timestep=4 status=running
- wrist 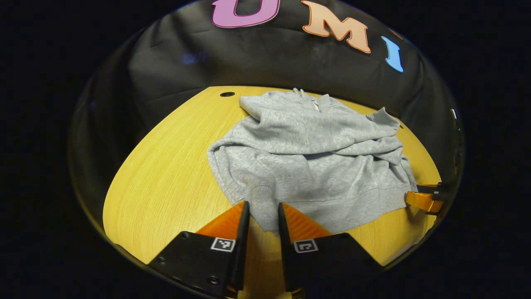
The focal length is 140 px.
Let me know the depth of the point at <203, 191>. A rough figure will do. 15 cm
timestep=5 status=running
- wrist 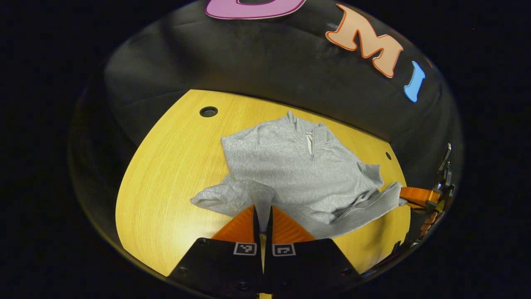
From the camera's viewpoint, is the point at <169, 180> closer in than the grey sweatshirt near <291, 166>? Yes
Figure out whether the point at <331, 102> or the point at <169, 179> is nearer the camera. The point at <169, 179>
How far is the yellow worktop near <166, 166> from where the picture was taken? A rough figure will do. 22 cm
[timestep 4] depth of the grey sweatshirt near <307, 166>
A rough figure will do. 18 cm
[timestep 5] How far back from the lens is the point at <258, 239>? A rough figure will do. 8 cm
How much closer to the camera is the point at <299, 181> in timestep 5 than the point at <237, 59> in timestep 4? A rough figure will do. 14 cm
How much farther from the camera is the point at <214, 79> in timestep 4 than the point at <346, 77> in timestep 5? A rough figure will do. 17 cm
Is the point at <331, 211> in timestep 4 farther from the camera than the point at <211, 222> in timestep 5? No
